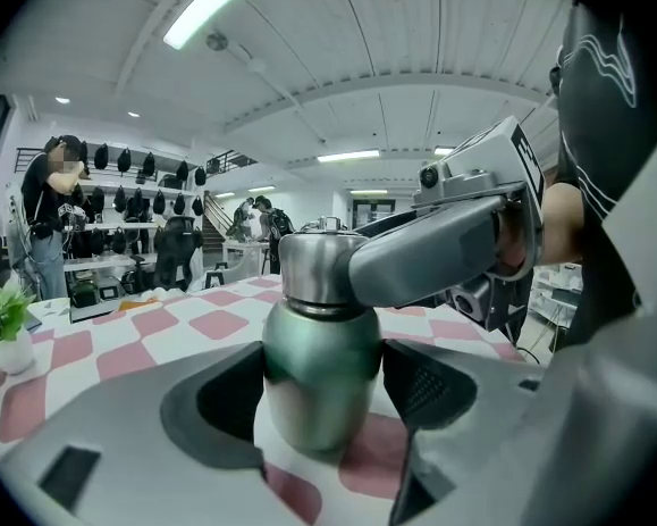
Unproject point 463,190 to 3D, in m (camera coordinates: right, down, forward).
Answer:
(0.096, -0.051, 0.098)

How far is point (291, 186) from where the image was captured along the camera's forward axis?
481.8 centimetres

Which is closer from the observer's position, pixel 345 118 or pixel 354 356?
pixel 354 356

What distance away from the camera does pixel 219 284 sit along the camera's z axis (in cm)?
116.0

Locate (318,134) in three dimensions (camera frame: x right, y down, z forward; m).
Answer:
(-0.171, -2.390, 2.731)

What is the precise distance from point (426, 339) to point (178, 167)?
106.58 inches

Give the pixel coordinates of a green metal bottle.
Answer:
(320, 370)

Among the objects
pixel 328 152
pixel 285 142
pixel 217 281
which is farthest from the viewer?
pixel 328 152

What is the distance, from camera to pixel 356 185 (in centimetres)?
488.9

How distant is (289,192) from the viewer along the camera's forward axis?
486.6 centimetres

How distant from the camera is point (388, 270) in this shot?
0.227 ft

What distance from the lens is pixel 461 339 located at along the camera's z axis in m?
0.214

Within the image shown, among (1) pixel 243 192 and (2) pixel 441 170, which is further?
(1) pixel 243 192

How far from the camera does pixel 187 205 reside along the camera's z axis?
184.5 centimetres

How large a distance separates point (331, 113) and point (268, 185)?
10.892ft

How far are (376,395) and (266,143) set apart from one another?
13.834 ft

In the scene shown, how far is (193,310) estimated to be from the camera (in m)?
0.246

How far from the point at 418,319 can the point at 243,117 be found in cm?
347.0
